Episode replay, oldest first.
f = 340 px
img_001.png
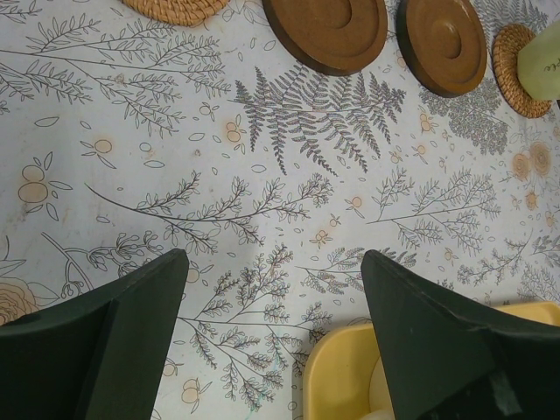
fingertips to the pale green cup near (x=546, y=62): 35.7cm
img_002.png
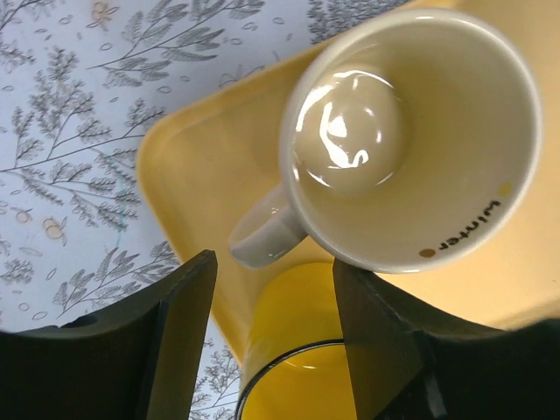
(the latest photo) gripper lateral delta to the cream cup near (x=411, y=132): right by 6.3cm
